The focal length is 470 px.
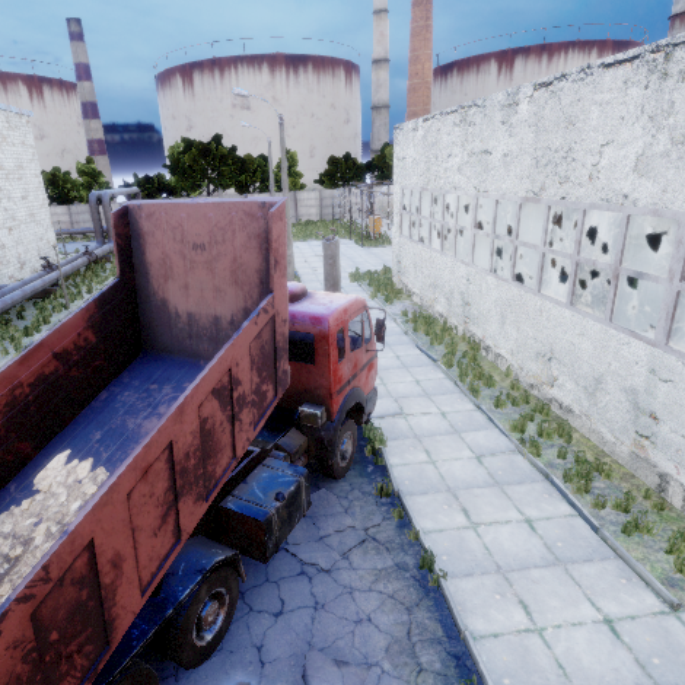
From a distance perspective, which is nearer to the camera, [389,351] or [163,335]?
[163,335]

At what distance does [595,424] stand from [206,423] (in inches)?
370

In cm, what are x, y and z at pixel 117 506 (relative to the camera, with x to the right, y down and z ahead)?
(-210, 153, 418)

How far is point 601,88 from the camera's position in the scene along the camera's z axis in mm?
10025

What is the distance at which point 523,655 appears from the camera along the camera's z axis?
258 inches

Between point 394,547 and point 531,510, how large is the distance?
2.79m

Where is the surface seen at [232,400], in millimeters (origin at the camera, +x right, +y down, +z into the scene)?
(-1369, 708, 5653)

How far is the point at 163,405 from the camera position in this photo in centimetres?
684

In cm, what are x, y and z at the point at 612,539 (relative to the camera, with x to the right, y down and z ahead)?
(444, 327, 833)

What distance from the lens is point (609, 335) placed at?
10489 millimetres

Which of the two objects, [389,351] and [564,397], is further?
[389,351]

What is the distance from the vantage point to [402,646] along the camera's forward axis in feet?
21.4

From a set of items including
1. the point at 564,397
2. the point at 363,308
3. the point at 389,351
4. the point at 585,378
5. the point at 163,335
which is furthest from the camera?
the point at 389,351

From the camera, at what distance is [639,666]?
6478 mm

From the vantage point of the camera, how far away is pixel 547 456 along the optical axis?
10781 millimetres

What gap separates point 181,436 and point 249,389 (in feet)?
4.17

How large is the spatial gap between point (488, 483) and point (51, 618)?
26.9 feet

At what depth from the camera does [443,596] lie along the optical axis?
733 centimetres

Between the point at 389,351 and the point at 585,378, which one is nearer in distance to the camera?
the point at 585,378

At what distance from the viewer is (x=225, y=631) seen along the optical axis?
6.52 meters

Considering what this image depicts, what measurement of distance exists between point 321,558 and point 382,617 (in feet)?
4.54

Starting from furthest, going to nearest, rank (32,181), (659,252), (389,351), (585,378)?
1. (32,181)
2. (659,252)
3. (389,351)
4. (585,378)

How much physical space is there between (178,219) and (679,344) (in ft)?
54.9
